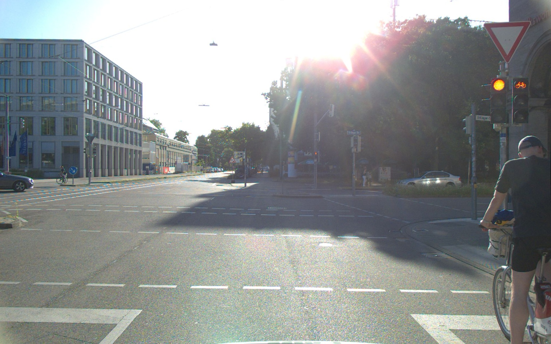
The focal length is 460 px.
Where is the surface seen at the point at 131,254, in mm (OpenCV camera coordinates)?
(-2709, 1477, 8453)

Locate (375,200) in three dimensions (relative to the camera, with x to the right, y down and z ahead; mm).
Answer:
(4645, 1446, 22594)

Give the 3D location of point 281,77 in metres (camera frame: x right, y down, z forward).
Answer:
(0.20, -9.73, 51.37)

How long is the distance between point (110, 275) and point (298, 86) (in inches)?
1936

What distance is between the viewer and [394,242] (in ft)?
34.6

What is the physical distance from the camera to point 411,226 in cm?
1328

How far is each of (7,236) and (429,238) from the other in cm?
947

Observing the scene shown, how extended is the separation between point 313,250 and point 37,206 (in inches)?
529

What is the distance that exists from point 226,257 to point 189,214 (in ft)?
25.0

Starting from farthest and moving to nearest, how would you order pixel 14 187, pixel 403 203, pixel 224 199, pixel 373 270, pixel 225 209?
pixel 14 187 → pixel 224 199 → pixel 403 203 → pixel 225 209 → pixel 373 270

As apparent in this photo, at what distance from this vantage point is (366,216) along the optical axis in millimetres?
16108

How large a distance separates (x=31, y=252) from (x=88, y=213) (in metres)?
7.07

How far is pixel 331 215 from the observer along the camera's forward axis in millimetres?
16331

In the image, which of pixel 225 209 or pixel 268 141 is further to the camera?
pixel 268 141

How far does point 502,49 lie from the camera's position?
8.63 metres

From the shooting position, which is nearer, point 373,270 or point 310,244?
point 373,270

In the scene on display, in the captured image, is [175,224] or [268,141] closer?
[175,224]

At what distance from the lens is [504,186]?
153 inches

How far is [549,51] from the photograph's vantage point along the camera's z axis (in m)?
13.1

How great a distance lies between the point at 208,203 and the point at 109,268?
12915 mm

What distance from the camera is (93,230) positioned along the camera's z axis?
11.4 metres

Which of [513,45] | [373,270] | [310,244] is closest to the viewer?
[373,270]

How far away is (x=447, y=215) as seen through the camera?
16505 mm
